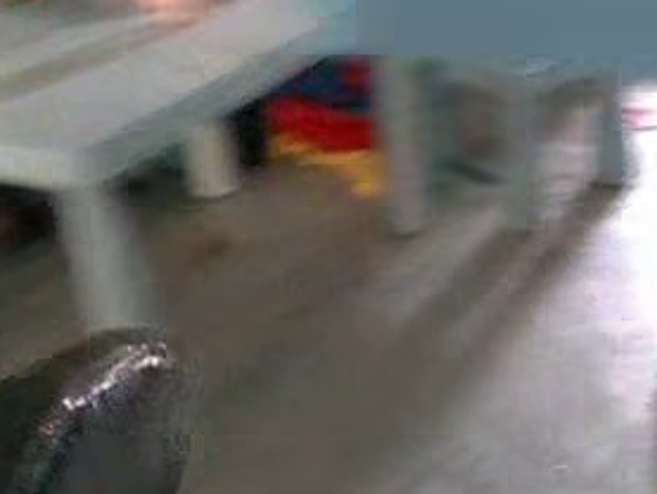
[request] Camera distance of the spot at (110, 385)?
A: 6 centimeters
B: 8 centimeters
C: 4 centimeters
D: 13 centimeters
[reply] B
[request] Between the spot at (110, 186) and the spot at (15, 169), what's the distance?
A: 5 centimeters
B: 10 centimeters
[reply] B
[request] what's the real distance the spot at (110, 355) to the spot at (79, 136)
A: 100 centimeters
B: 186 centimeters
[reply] A
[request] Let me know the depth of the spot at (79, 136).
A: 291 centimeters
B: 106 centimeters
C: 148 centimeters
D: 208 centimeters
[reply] B
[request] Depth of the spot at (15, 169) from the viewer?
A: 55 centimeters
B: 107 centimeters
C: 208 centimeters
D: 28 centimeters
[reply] B
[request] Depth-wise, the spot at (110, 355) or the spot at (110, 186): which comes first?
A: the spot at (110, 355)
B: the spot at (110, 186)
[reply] A
